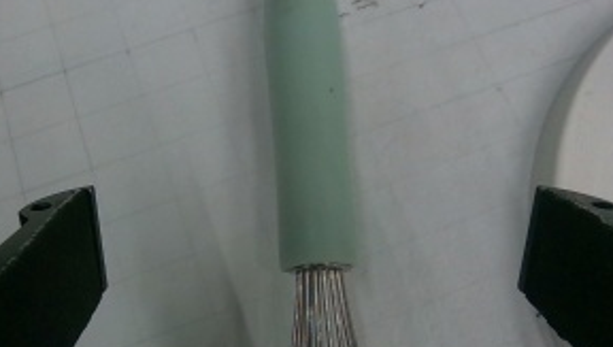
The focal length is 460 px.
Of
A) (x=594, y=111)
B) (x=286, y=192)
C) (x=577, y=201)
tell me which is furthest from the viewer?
(x=594, y=111)

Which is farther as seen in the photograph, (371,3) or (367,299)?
(371,3)

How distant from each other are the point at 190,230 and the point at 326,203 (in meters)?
0.048

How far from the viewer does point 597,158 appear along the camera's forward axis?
6.00 inches

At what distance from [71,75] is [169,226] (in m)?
0.067

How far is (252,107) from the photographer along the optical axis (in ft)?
0.527

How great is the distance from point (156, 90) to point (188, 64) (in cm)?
1.5

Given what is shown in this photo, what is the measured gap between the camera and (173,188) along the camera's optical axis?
5.91 inches

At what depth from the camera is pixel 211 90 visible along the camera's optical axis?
16.1 centimetres

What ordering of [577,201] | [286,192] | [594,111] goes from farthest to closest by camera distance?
[594,111] > [286,192] > [577,201]

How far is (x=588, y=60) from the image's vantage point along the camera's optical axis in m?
0.167

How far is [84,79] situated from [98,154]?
0.096ft

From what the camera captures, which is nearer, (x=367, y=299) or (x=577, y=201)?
(x=577, y=201)

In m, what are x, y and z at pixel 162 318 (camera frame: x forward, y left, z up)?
(0.138, 0.044, -0.045)

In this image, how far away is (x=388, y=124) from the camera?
16.3 centimetres

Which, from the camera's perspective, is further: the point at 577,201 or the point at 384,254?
the point at 384,254

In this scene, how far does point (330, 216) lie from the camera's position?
126 millimetres

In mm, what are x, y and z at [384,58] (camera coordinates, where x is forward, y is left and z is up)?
(170, -27, 41)

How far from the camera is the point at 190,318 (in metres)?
0.139

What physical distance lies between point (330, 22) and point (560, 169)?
0.277 feet

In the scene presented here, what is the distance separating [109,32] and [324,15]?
80mm

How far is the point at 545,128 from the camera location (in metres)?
0.165

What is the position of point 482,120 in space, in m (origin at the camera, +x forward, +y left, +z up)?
(0.166, -0.060, 0.018)
